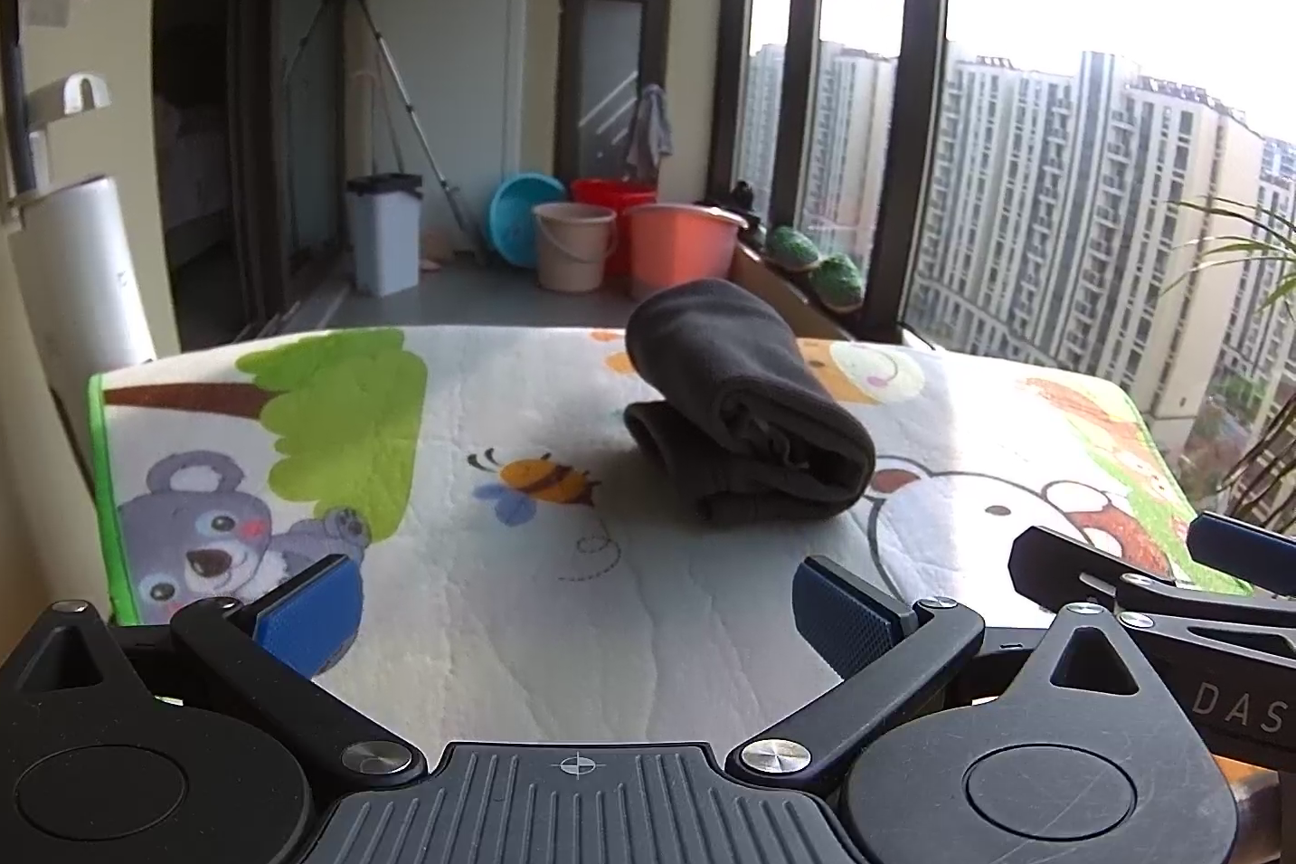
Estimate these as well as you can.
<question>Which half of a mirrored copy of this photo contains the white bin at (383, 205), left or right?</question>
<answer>Right.</answer>
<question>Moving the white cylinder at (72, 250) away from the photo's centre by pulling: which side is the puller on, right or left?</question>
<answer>Left.</answer>
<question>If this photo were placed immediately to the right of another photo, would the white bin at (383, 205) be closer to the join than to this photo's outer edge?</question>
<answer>Yes.</answer>
